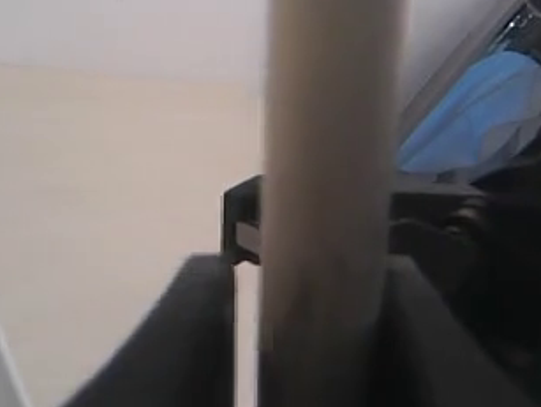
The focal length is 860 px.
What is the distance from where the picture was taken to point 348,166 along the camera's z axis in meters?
0.082

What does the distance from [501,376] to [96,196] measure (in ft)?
1.826

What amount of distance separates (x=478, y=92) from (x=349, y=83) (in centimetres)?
210.4

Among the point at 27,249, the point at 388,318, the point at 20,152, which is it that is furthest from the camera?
the point at 20,152

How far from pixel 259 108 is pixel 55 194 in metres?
0.463

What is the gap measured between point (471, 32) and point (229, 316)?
1.581 meters

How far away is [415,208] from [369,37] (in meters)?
0.101

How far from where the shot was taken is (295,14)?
76mm

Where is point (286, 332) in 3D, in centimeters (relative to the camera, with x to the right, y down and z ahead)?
(0.2, 1.3, 9.1)

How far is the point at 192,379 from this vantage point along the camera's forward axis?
0.281ft

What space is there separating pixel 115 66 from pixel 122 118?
8.5cm

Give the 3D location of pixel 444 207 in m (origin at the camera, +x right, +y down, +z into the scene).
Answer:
(0.034, 0.001, 0.172)

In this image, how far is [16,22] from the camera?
0.677 metres

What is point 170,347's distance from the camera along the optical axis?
91 mm

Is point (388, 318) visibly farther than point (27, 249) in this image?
No

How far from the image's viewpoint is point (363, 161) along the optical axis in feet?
0.270

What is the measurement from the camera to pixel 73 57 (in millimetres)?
760

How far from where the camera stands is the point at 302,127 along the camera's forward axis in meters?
0.080

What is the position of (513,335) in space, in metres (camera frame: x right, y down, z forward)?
(0.045, 0.024, 0.163)

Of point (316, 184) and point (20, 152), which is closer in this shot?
point (316, 184)

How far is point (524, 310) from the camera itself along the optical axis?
0.162m

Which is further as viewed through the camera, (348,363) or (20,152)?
(20,152)

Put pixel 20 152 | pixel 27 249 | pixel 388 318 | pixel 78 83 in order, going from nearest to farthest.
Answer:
pixel 388 318
pixel 27 249
pixel 20 152
pixel 78 83
